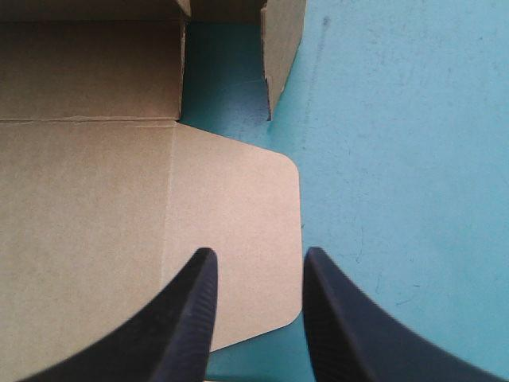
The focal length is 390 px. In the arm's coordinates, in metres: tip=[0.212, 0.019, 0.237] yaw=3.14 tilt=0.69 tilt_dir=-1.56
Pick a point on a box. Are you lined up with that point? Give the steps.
Box: pixel (114, 189)
Going straight down, the gripper lands at: (254, 293)
Gap right in the image ≈ -0.108 m
Gap up in the image ≈ 0.075 m
Image right, in the arm's axes = (cos(yaw), sin(yaw)) = (cos(3.14), sin(3.14)) = (-1.000, 0.002)
Image up, in the arm's axes = (-sin(yaw), cos(yaw)) = (-0.002, -1.000)
Move = gap right × image right + gap up × image up = -0.108 × (-1.000, 0.002) + 0.075 × (-0.002, -1.000) = (0.108, -0.075) m
Goal = tip + move = (0.212, 0.019) + (0.108, -0.075) = (0.320, -0.056) m
Length of the move = √(0.108² + (-0.075)²) = 0.131 m
Lined up (within 0.02 m)? 0.131 ≥ 0.02, so no
